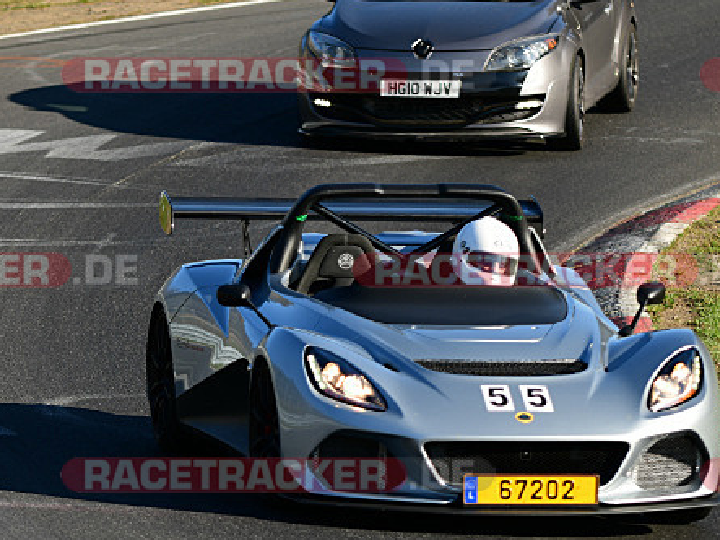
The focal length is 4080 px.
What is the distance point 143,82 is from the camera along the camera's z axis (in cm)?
4039

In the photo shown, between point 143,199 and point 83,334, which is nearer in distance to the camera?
point 83,334

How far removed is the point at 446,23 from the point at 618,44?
12.6 ft

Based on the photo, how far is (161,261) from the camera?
27.6 m

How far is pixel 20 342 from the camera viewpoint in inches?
923

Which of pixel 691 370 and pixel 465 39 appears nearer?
pixel 691 370

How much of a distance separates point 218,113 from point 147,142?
7.73 feet

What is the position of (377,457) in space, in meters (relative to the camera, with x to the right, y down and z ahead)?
(0.07, 0.74, 16.08)

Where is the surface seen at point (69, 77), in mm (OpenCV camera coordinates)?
(-2915, -1930, 40844)

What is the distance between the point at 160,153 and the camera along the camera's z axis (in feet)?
113

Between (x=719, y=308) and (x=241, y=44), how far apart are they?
19.0 meters

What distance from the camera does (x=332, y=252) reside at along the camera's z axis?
733 inches

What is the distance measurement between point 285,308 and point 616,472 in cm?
248

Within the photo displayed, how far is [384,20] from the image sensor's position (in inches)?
1312

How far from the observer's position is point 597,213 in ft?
98.7

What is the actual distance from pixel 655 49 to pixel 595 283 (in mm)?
17512

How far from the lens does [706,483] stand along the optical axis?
16526 millimetres

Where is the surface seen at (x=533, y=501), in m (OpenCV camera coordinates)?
(0.68, 0.90, 15.85)

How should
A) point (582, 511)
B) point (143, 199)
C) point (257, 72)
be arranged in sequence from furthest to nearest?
point (257, 72) → point (143, 199) → point (582, 511)

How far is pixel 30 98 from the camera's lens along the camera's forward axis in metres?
38.8

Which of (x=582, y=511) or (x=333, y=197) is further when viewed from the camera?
(x=333, y=197)

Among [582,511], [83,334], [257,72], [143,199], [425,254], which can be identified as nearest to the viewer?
[582,511]

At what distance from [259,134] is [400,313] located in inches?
714
